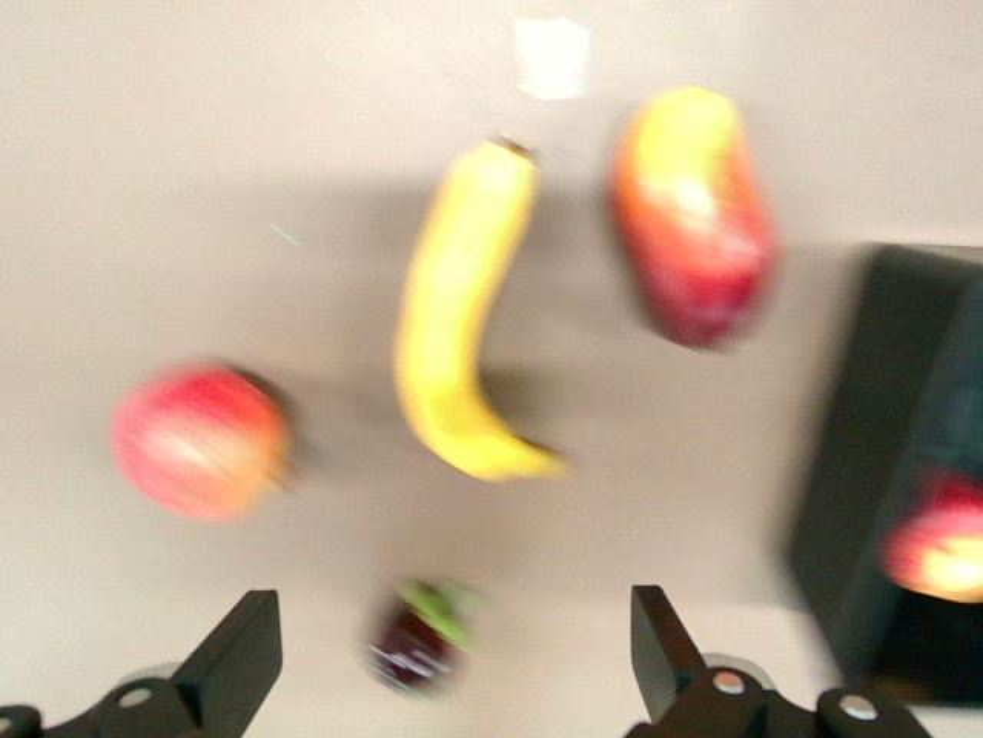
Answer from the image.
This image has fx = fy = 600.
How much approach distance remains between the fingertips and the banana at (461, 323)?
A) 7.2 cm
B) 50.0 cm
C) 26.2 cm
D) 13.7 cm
D
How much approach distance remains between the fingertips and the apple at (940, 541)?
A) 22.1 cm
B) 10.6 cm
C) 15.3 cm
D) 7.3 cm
C
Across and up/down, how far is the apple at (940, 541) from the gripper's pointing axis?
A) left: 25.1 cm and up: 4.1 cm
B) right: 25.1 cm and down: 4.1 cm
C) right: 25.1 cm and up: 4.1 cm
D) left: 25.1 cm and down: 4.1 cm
B
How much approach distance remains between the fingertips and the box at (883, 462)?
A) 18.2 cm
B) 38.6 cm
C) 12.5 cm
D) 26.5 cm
C
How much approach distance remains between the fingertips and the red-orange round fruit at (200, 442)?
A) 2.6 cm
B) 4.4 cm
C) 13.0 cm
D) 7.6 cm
C
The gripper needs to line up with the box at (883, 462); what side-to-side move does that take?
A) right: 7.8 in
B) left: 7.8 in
A
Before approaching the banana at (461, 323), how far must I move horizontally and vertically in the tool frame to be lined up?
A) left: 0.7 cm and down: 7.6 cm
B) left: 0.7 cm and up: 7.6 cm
B
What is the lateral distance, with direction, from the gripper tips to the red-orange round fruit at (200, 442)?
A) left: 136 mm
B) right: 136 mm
A
